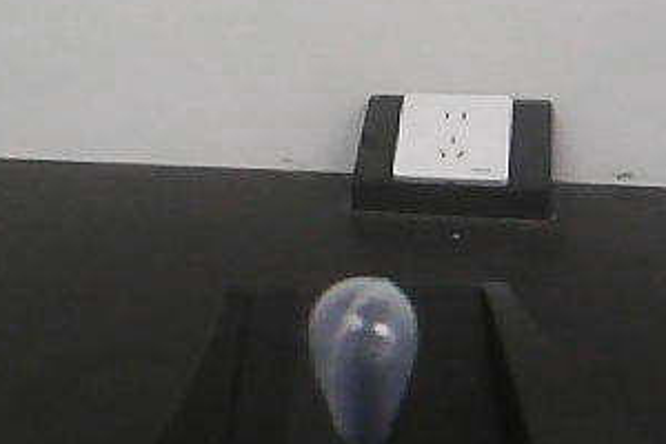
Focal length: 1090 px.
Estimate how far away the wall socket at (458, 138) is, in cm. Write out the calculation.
Actual size ≈ 8.7 cm
Edge pixels: (397, 135), (510, 141)
Apparent size = √((510 - 397)² + (141 - 135)²) = 113 px
Depth = focal length · actual size / apparent size = 1090 · 8.7 / 113 = 83.9 cm
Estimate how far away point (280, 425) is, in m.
0.10
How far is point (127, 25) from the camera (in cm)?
91.4
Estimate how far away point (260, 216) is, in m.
0.81
